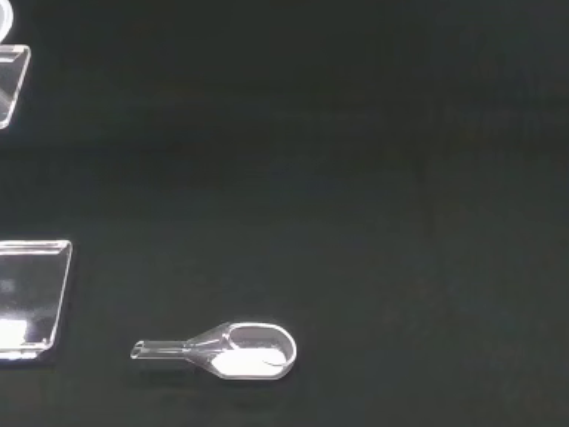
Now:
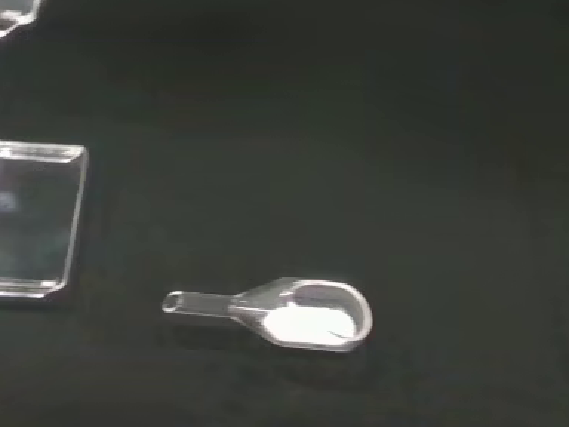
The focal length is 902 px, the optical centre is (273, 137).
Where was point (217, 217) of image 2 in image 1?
[176, 286]
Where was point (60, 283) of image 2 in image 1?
[48, 344]
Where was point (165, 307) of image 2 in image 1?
[132, 355]
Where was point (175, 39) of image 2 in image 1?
[145, 154]
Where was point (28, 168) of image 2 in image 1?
[25, 260]
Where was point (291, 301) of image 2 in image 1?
[232, 343]
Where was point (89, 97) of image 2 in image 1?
[75, 203]
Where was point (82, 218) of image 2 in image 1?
[67, 295]
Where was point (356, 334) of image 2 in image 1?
[285, 364]
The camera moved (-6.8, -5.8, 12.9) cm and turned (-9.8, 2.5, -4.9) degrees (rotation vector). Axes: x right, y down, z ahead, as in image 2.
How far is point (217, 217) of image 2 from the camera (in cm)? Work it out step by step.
Same point in image 1: (176, 286)
Lens distortion: small
Without the rotation = (176, 286) rotated by (9.8, -2.5, 4.9) degrees = (132, 121)
Shift in y = 121 - 217 = -96 px
Pixels from centre = 121 - 137 = -16 px
Depth = (focal length · move down - pixels from centre · move ahead) / shift = (902 · (-5.8) - (-16) · 12.9) / (-96) = (-5231.6 - (-206.4)) / (-96) = -5025.2 / (-96) = 52.3 cm
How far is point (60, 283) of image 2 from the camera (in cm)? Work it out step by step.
Same point in image 1: (48, 344)
Lens distortion: small
Without the rotation = (48, 344) rotated by (9.8, -2.5, 4.9) degrees = (1, 167)
Shift in y = 167 - 283 = -116 px
Pixels from centre = 167 - 137 = 30 px
Depth = (focal length · move down - pixels from centre · move ahead) / shift = (902 · (-5.8) - 30 · 12.9) / (-116) = (-5231.6 - 387) / (-116) = -5618.6 / (-116) = 48.4 cm
